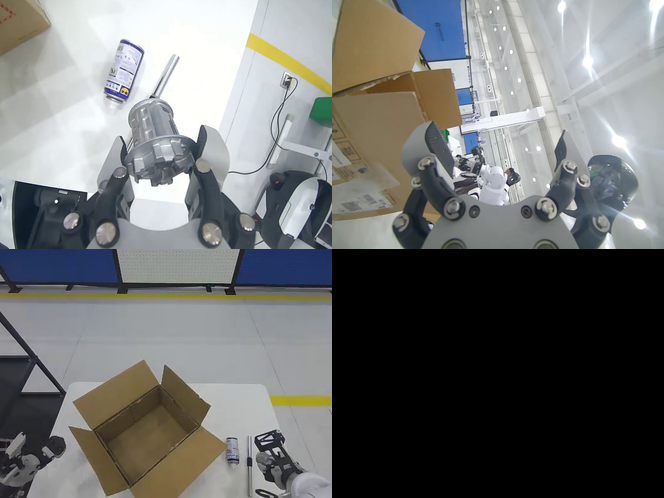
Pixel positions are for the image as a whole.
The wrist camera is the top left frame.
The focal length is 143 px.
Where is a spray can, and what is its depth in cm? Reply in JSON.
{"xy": [124, 68], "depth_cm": 24.1}
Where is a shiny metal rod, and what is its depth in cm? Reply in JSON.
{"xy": [166, 75], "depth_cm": 29.2}
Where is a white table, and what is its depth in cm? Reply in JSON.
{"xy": [157, 12], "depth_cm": 27.2}
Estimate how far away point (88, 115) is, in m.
0.283
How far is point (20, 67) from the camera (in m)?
0.242
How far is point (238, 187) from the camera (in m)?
1.181
